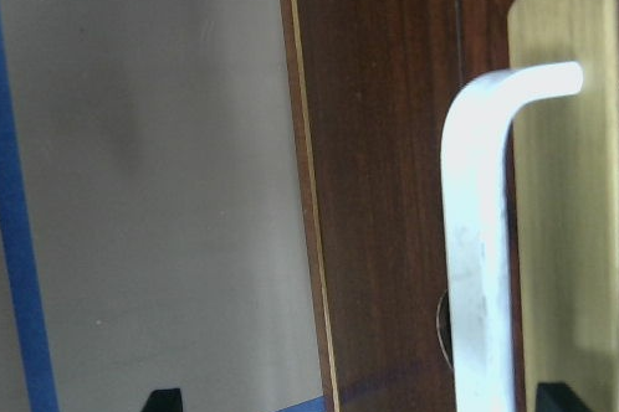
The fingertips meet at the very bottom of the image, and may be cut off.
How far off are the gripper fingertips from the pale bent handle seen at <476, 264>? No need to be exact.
0.06m

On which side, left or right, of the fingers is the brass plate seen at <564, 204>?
right

